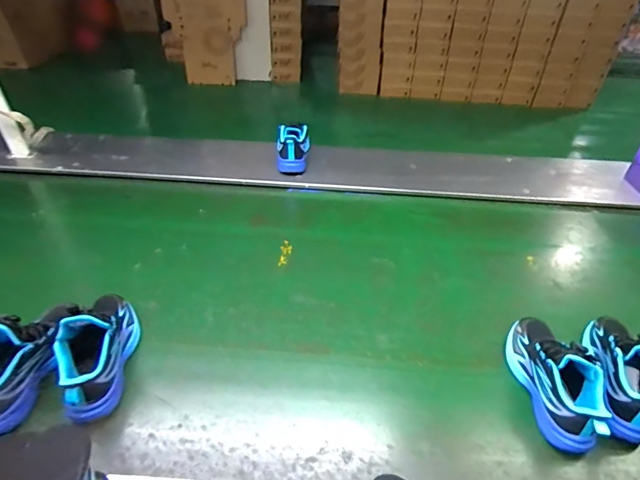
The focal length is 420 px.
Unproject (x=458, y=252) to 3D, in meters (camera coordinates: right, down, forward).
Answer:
(0.338, 0.031, 1.028)

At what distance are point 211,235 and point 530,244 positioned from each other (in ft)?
2.65

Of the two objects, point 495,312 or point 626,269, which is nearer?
point 495,312

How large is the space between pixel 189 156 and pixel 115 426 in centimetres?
82.4

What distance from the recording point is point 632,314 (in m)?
0.93

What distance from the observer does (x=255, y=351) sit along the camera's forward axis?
2.641ft

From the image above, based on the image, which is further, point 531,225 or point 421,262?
point 531,225

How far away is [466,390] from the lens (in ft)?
2.52

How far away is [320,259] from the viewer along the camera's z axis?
100.0 centimetres

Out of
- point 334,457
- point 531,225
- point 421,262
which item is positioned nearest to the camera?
point 334,457

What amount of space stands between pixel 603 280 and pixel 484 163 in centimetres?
45.8

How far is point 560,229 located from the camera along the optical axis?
1118 millimetres

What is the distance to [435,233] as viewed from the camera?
42.90 inches

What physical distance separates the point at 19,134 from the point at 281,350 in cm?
103.1

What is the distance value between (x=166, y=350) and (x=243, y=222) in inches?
15.98

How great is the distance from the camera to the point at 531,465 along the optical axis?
680 mm

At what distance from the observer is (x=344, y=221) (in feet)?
3.66

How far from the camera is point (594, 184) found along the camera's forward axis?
1.27 meters

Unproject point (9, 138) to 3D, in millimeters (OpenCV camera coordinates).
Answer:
(-880, -288, 1191)

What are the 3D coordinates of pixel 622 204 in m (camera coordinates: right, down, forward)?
(0.866, -0.101, 1.202)

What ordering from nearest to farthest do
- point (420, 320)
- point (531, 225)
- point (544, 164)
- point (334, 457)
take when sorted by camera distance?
point (334, 457) < point (420, 320) < point (531, 225) < point (544, 164)

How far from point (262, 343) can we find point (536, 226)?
788 millimetres
